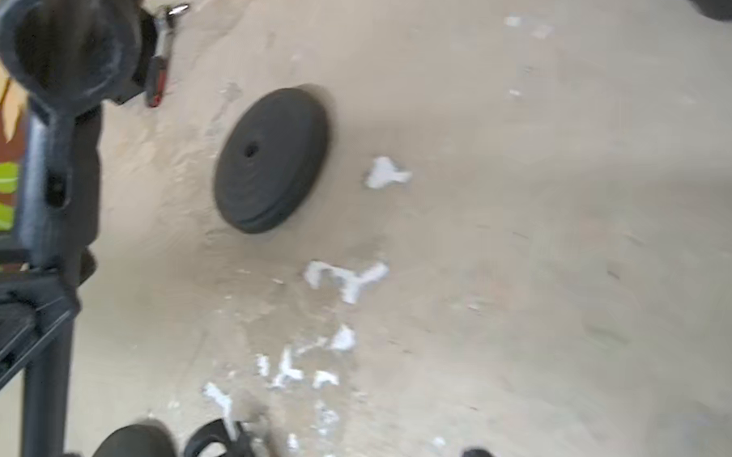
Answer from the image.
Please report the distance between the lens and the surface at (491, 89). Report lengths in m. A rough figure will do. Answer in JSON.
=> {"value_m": 0.32}
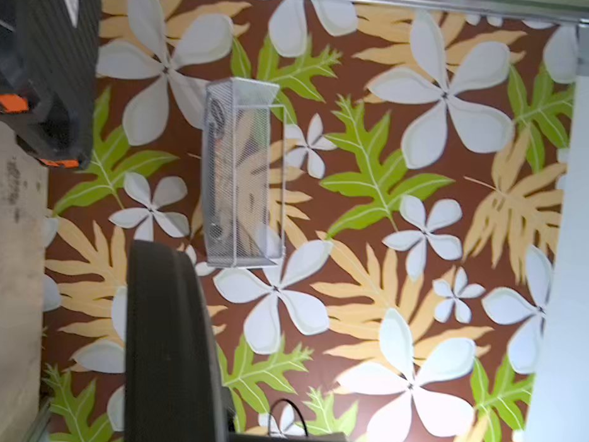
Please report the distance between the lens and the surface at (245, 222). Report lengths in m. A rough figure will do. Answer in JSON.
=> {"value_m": 0.77}
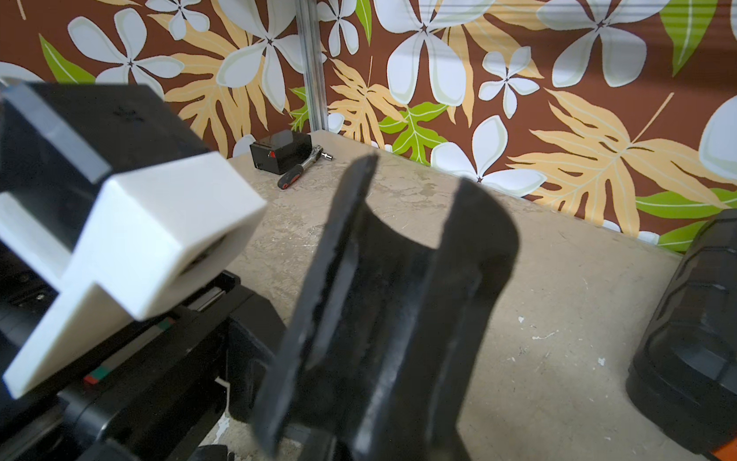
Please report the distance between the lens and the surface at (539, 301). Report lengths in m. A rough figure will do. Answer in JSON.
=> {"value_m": 0.32}
